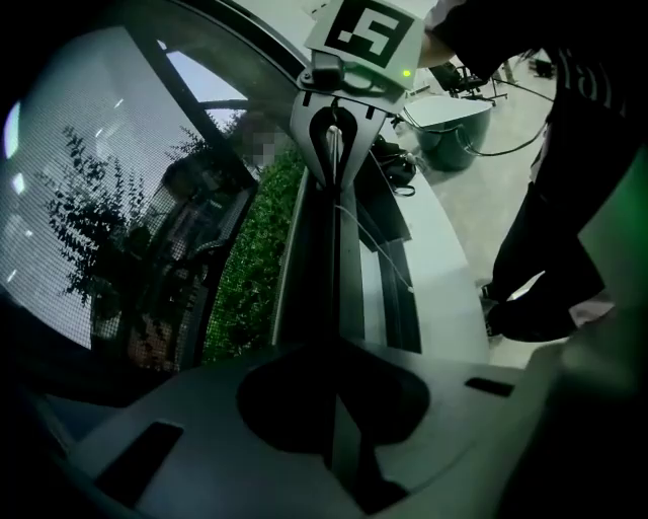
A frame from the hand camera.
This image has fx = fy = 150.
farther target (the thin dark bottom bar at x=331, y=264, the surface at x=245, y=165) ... The surface at x=245, y=165.
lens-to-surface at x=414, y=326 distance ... 25 in.
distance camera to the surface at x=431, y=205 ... 31 in.
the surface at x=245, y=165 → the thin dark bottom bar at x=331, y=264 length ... 20 in.
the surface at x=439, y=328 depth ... 23 in.
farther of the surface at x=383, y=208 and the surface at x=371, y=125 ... The surface at x=383, y=208.
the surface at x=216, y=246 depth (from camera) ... 14 in.
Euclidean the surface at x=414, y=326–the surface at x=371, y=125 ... 31 in.
